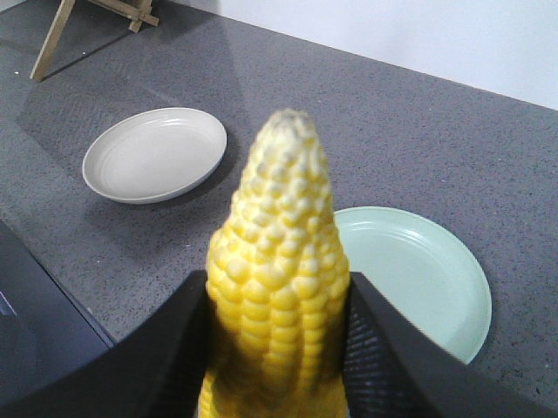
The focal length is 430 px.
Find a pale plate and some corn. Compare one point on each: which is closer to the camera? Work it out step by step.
Pale plate: at (419, 266), depth ≈ 44.5 cm
Corn: at (277, 265), depth ≈ 9.8 cm
Comparison: 9.8 < 44.5
Closer to the camera: corn
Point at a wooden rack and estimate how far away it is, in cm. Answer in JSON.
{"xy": [142, 16], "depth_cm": 93.5}
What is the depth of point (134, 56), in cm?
87.3
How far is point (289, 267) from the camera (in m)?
0.098
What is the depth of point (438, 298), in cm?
41.9
